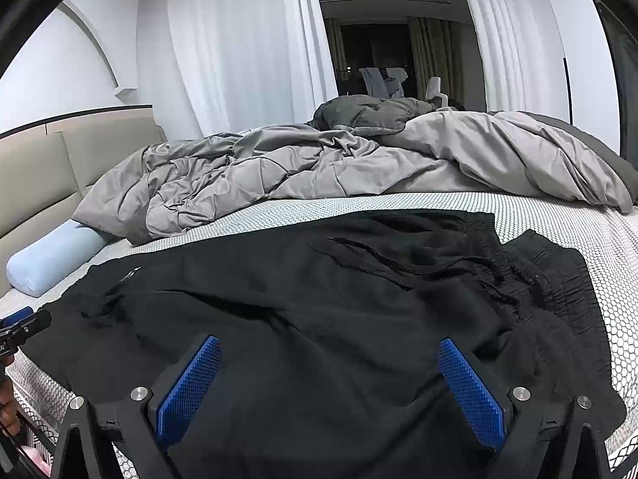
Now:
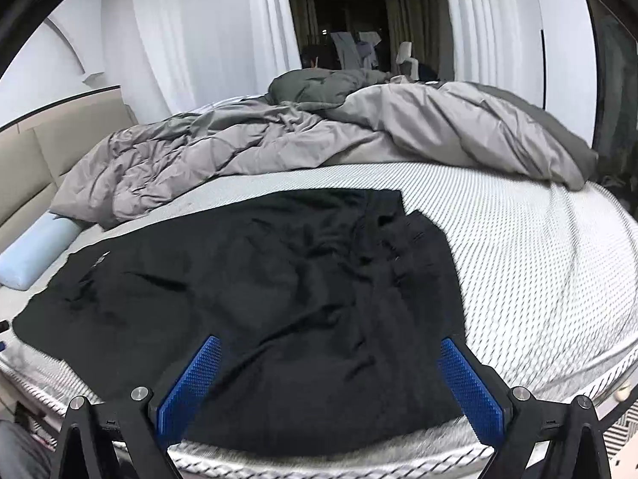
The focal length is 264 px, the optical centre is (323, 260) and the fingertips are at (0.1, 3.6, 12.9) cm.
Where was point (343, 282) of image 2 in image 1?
[487, 303]
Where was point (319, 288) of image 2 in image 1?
[462, 311]
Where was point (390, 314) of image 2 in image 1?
[546, 332]
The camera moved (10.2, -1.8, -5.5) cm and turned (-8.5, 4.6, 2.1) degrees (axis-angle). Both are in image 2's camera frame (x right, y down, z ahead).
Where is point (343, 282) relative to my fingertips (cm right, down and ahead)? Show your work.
Match in image 1: (487, 303)
Lens distortion: too large to triangulate
Estimated depth ≈ 24.7 cm
Right of the camera = (x - centre x) × depth / focal length = (343 - 323) × 24.7 / 264 = 1.9 cm
Down from the camera = (y - centre y) × depth / focal length = (282 - 260) × 24.7 / 264 = 2.1 cm
Offset = (right, down, depth) - fingertips = (1.9, 2.1, 24.7) - (0.1, 3.6, 12.9) = (1.8, -1.5, 11.8) cm
Between the fingers? no
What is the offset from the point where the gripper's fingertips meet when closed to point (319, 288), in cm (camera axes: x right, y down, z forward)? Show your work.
Match in image 1: (462, 311)
Lens distortion: too large to triangulate
Estimated depth ≈ 23.1 cm
Right of the camera = (x - centre x) × depth / focal length = (319 - 323) × 23.1 / 264 = -0.4 cm
Down from the camera = (y - centre y) × depth / focal length = (288 - 260) × 23.1 / 264 = 2.5 cm
Offset = (right, down, depth) - fingertips = (-0.4, 2.5, 23.1) - (0.1, 3.6, 12.9) = (-0.5, -1.1, 10.2) cm
Between the fingers? no
